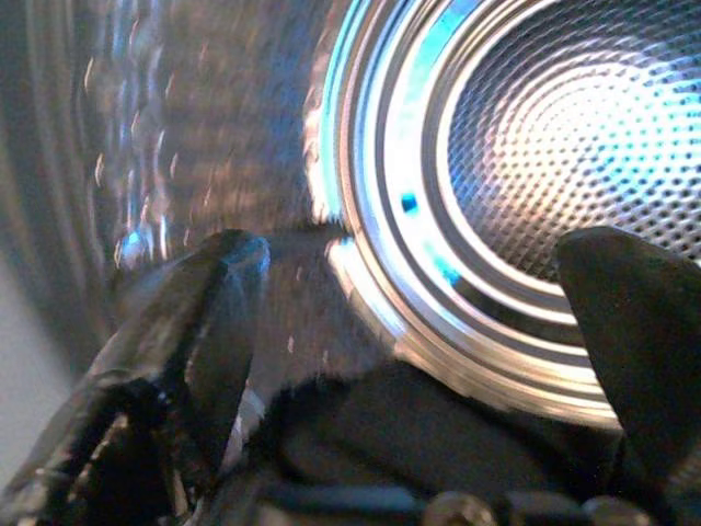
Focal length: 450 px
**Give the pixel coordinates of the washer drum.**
[526, 144]

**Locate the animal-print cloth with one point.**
can't see any animal-print cloth

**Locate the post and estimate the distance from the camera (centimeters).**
post not visible

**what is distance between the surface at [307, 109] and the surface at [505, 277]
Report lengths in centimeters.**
approximately 29.3 centimetres

